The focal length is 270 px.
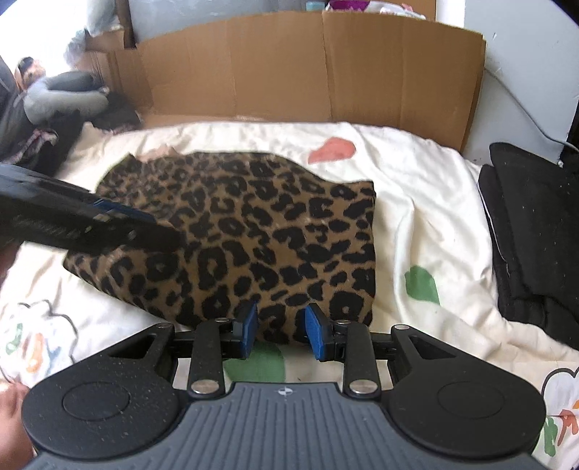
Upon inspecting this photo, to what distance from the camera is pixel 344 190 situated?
262 millimetres

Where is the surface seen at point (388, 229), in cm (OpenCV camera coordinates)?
(9.7, -1.4, 24.5)

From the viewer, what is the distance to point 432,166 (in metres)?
0.31

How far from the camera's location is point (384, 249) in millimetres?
229

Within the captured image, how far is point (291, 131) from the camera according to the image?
41.0cm

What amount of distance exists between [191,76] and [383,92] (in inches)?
16.74

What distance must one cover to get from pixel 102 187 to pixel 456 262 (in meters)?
0.44

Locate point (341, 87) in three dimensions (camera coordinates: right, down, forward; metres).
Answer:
(0.088, -0.255, 0.380)

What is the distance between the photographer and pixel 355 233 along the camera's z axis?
21.9 cm

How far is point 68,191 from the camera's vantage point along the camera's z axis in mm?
137

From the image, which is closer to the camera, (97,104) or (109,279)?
(109,279)

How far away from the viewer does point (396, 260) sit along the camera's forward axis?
20.8 centimetres

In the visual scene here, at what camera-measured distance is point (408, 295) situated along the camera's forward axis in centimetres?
19.3

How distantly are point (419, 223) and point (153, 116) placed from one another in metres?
0.71

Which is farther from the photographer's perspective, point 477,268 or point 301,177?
point 301,177

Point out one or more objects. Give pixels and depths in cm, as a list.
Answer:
- cream sheet (416,188): 28.8 cm
- leopard-print garment (246,231): 22.0 cm
- cardboard wall (290,65): 39.5 cm

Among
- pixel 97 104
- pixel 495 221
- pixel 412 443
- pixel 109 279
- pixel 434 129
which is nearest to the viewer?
pixel 412 443

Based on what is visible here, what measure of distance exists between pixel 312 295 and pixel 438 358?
11.7 cm
